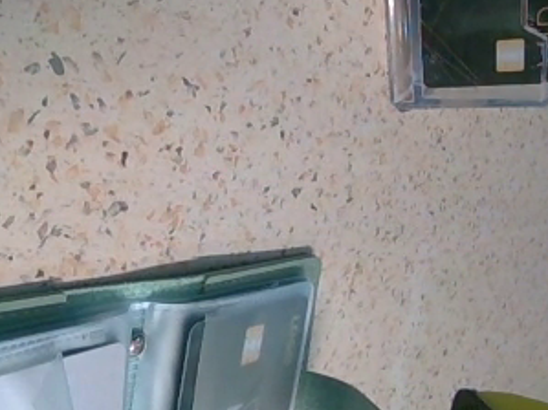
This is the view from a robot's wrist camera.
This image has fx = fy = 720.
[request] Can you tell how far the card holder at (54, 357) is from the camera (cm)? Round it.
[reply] 15 cm
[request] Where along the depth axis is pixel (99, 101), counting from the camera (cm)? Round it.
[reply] 16 cm
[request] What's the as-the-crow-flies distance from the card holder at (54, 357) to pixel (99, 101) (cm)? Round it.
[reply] 6 cm
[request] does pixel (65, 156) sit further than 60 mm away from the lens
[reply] Yep
